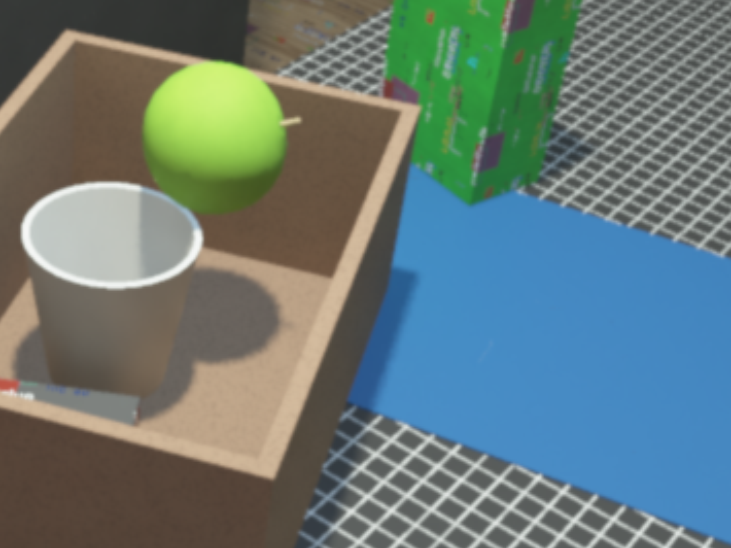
1. How far is point column 161, row 157 from the cup @ column 110, row 318? Tell me briefly.
About 8.2 centimeters, straight-line.
2. Which is closer to the camera if you compare the cup @ column 110, row 318 and point column 143, row 87? Answer in a sentence.
The cup @ column 110, row 318 is nearer the lens.
3. Of point column 163, row 38 and point column 13, row 357, which is a longer way from the camera? Answer in a sentence.
My answer is point column 163, row 38.
4. From where this photo was taken, how far away is point column 91, row 118? Answer in a sentence.
I'd say 86.1 centimeters.
5. how far between point column 91, row 118 and point column 143, row 87
Answer in a sentence.
I get 4.0 centimeters.
6. Camera-to-point column 608, row 534 range? Tell me briefly.
About 75.7 centimeters.
7. dist point column 77, row 367 to point column 608, row 534? Tell me briefly.
Roughly 27.2 centimeters in a straight line.
